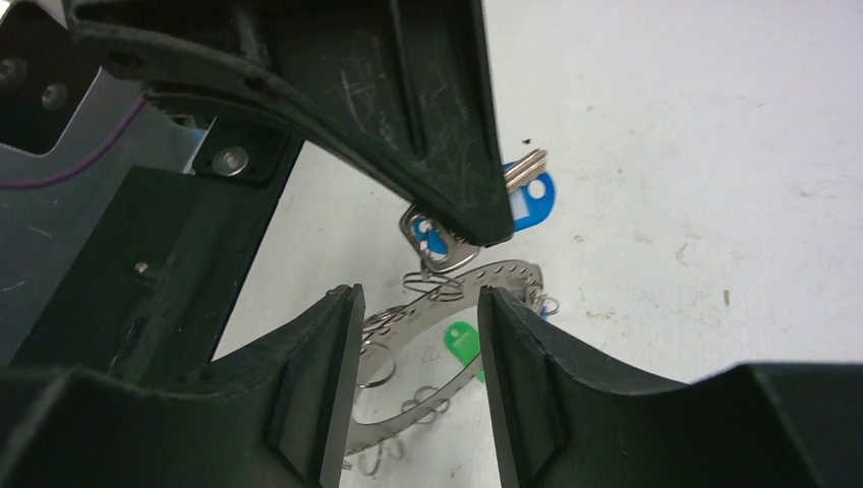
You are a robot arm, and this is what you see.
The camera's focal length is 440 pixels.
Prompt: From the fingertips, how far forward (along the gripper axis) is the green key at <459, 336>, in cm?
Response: Approximately 6.4 centimeters.

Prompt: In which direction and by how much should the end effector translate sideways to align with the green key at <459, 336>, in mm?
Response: 24 millimeters to the right or so.

